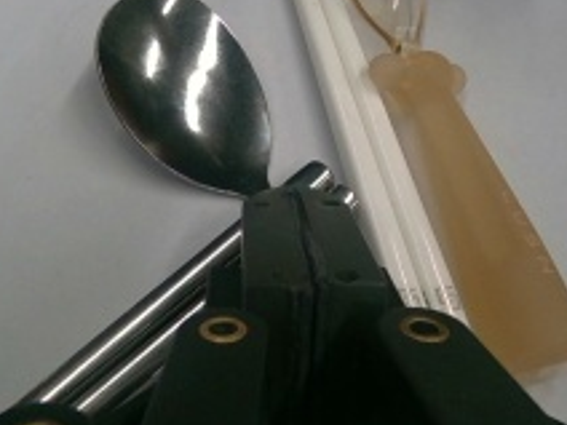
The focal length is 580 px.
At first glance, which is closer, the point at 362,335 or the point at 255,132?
the point at 362,335

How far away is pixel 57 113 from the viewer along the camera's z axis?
13.4 cm

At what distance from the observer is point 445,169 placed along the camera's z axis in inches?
4.99

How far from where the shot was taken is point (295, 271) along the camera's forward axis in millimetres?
79

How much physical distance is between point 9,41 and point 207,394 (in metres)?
0.121

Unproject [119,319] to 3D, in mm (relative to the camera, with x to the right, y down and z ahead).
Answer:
(-32, 21, 110)

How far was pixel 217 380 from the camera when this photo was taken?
6.1cm

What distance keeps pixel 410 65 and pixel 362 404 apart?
0.092m

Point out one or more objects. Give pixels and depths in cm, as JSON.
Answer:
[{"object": "metal spoon", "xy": [188, 89], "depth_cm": 13.0}]

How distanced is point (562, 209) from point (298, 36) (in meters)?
0.079

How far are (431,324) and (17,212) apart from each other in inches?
3.55

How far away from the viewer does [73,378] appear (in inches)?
3.84

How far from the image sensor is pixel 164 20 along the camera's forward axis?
13.0 cm

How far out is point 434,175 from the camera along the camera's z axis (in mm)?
127

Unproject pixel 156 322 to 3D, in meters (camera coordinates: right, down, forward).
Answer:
(-0.023, 0.019, 0.102)

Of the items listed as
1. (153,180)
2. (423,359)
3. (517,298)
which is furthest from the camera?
(153,180)

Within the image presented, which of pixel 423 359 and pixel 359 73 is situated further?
pixel 359 73

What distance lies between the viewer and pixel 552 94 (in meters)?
0.159
